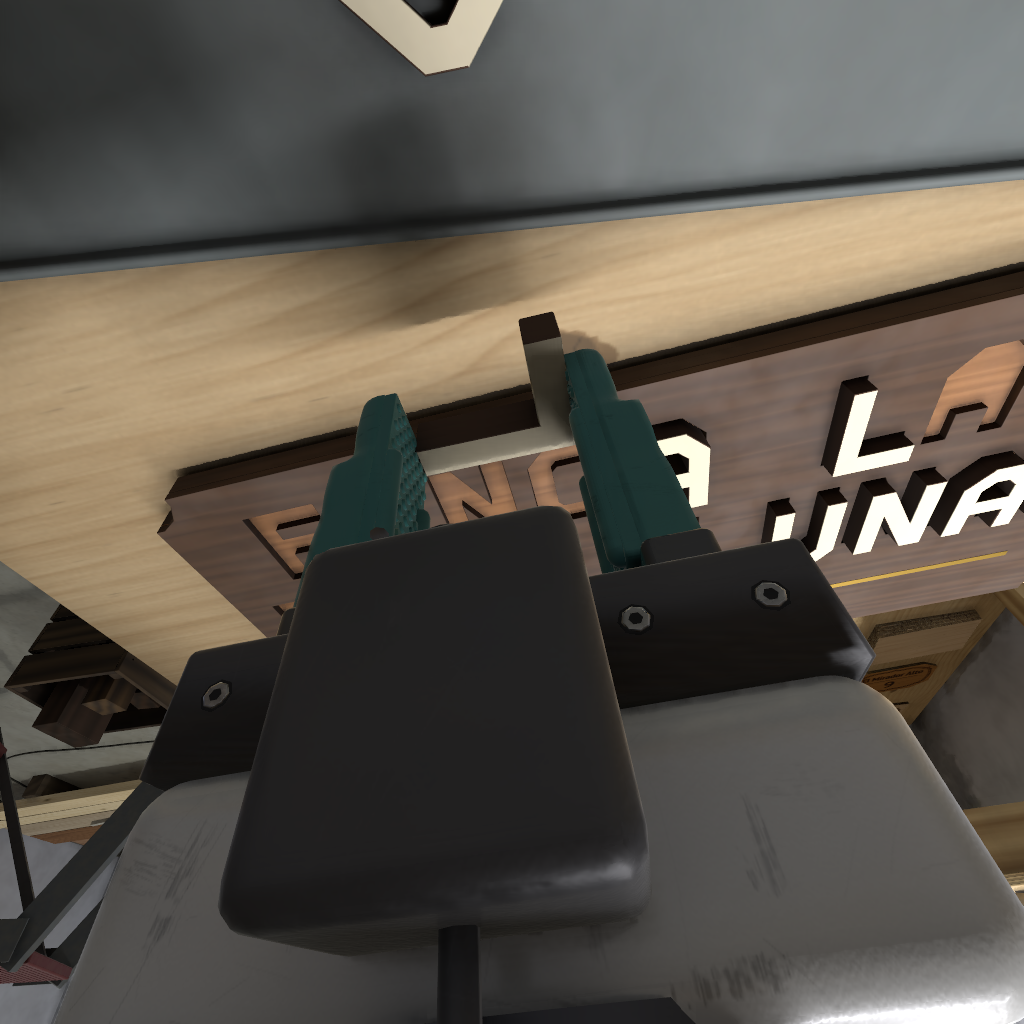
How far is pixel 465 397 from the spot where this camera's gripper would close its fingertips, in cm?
8.9

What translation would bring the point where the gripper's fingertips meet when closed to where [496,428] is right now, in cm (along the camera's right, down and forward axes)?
(0.2, 0.5, -0.2)

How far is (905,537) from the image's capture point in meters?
0.288

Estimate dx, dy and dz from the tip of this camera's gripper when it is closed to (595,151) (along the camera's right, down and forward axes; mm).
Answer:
(35, -92, 18)

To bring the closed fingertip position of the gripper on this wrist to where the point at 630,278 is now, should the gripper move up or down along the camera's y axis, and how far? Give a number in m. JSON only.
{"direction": "up", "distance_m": 0.064}

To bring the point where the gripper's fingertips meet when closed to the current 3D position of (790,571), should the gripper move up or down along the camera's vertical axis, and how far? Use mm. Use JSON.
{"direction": "down", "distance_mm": 38}

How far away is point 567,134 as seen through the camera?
0.170 m

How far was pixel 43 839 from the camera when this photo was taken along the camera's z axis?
2.535m

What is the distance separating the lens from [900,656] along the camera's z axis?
5.200 ft

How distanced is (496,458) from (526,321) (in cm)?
4.0

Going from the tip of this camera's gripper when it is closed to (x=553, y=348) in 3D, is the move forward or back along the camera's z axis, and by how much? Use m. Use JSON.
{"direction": "back", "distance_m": 0.022}

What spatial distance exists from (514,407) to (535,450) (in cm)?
1.5

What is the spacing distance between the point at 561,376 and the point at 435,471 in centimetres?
4.9

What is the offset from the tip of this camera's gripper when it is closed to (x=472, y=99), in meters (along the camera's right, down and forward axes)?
(-0.006, -0.100, 0.006)

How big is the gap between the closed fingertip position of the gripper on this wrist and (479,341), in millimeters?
79

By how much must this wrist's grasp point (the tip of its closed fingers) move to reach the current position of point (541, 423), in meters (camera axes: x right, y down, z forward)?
(0.015, 0.004, -0.006)

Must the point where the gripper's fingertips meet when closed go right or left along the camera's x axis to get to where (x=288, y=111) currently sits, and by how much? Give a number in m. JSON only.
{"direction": "left", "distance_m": 0.063}

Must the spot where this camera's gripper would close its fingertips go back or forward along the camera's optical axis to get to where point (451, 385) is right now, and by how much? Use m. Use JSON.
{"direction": "forward", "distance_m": 0.079}

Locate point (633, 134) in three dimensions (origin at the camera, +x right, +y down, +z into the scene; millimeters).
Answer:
(41, -126, 171)

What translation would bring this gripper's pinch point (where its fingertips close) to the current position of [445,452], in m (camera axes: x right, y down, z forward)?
(-0.013, 0.012, -0.001)
